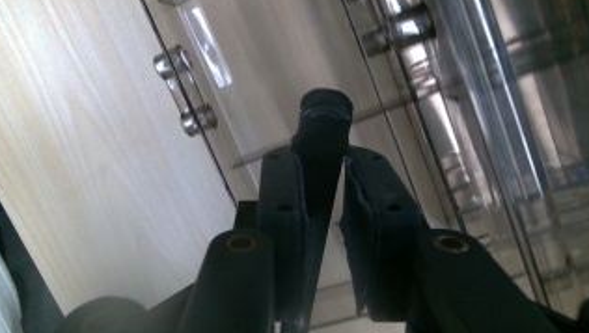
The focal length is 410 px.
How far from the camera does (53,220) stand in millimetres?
233

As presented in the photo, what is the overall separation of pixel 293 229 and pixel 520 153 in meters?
0.169

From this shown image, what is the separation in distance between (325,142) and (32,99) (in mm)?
198

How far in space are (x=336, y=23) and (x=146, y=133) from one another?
4.49 inches

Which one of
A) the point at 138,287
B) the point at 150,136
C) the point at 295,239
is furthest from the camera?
the point at 138,287

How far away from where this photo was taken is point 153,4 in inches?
7.78

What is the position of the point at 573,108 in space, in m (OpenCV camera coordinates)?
(0.132, -0.027, 0.193)

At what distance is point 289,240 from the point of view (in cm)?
7.5

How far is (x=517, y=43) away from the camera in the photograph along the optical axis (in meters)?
0.188

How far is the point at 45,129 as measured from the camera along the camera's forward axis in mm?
220

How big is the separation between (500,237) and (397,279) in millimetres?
160

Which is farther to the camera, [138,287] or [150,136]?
[138,287]

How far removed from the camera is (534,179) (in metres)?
0.203

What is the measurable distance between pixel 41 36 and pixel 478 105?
8.86 inches

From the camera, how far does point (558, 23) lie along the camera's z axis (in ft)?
0.603

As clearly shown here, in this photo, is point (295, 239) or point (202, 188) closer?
point (295, 239)

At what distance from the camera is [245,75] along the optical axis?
0.202 m

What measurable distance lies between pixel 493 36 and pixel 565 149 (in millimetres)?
66

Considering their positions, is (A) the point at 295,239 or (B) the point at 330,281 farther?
(B) the point at 330,281

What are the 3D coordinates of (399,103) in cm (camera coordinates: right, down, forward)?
(5.1, -3.1, 19.9)

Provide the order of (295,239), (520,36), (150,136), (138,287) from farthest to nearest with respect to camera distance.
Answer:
1. (138,287)
2. (150,136)
3. (520,36)
4. (295,239)

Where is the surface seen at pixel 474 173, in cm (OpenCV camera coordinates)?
(9.0, 0.4, 20.5)

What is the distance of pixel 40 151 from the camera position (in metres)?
0.223
